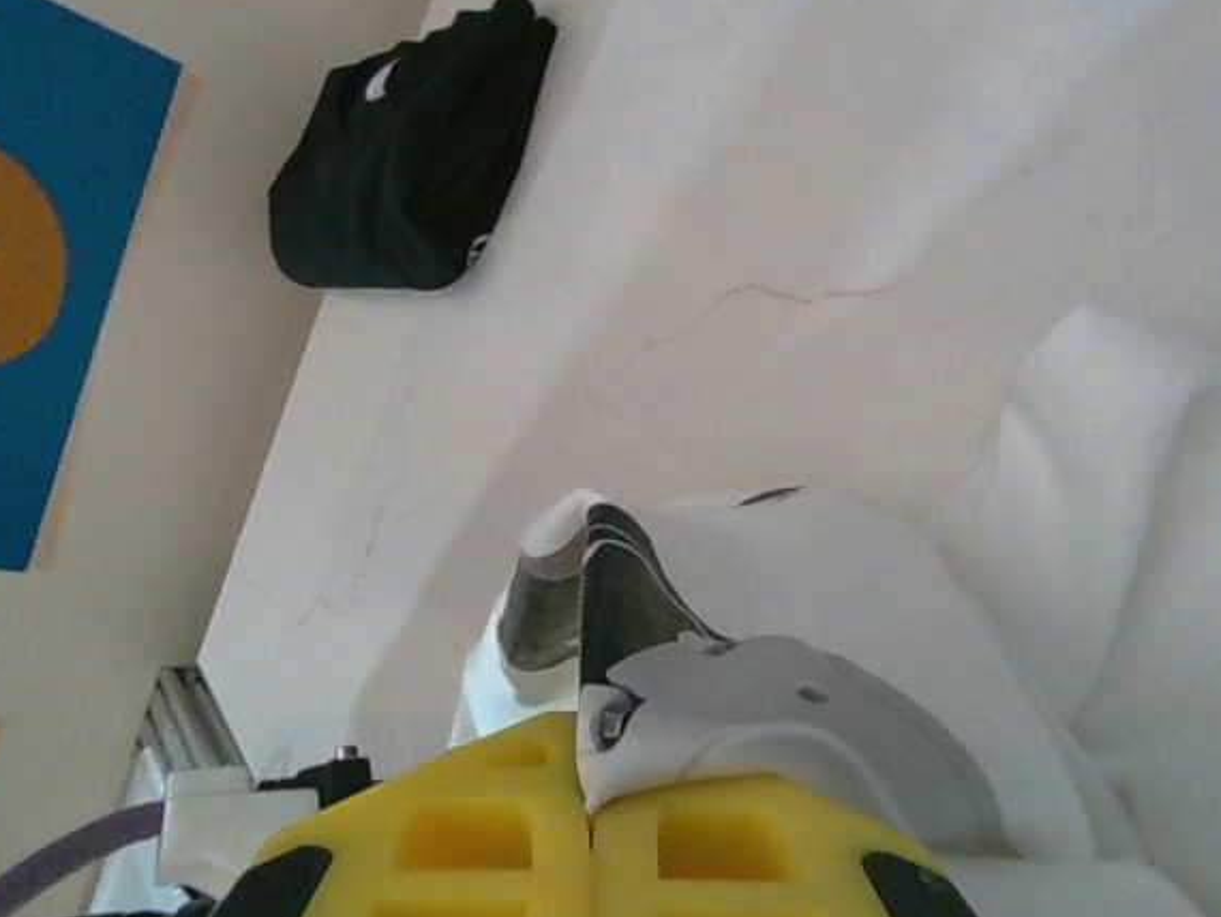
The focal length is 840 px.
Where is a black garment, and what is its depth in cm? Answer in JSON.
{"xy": [390, 187], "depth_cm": 46.2}
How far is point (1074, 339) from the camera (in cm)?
24.9
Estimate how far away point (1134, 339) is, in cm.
23.8
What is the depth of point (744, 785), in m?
0.07
